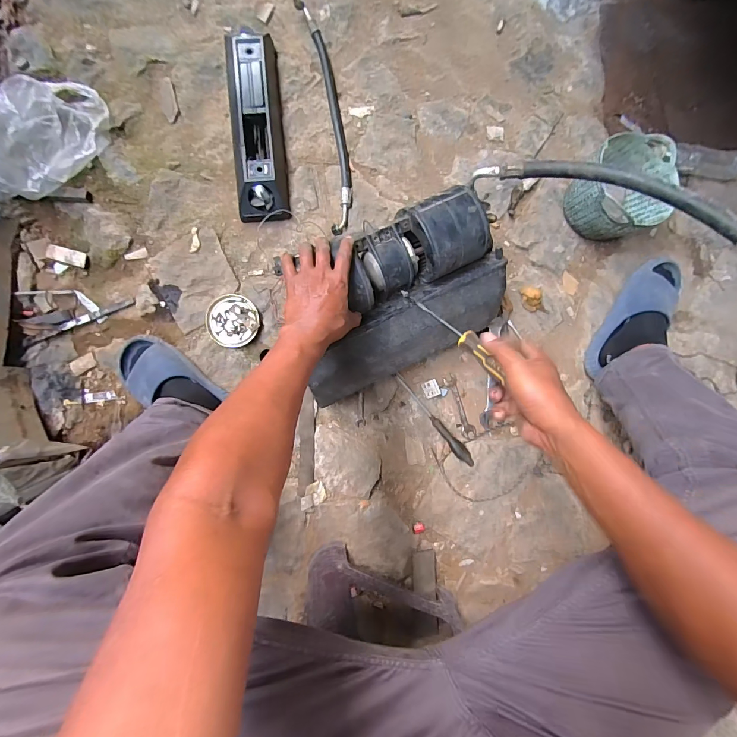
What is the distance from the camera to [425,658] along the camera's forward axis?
1.261 feet

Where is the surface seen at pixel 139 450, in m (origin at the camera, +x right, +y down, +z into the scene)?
(-0.312, 0.111, 0.494)

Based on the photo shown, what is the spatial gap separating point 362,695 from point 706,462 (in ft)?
1.558

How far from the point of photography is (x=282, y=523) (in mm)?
724

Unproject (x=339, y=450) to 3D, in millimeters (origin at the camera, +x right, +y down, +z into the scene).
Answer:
(-60, 169, 745)

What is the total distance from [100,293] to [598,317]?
1065mm

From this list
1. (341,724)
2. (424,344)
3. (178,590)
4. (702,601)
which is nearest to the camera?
(178,590)

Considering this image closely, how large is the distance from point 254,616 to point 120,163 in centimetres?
88.3

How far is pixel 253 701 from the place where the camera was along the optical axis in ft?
0.949

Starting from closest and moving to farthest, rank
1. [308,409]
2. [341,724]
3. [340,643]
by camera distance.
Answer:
[341,724] → [340,643] → [308,409]

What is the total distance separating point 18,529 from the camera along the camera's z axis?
1.098 feet

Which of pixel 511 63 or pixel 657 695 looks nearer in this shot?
pixel 657 695

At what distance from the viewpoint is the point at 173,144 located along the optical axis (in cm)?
75.5

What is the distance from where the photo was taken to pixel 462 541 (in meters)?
0.762

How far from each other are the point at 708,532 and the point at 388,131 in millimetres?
857

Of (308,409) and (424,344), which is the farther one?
(308,409)

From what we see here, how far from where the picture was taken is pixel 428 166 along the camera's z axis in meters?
0.808

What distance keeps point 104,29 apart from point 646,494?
121.6 cm

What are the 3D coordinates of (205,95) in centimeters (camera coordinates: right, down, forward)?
(-34.1, -57.3, 76.0)

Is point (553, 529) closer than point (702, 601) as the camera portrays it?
No

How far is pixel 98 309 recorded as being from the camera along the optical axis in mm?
732

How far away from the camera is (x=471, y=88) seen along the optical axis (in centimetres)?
81.7

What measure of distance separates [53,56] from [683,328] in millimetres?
1469
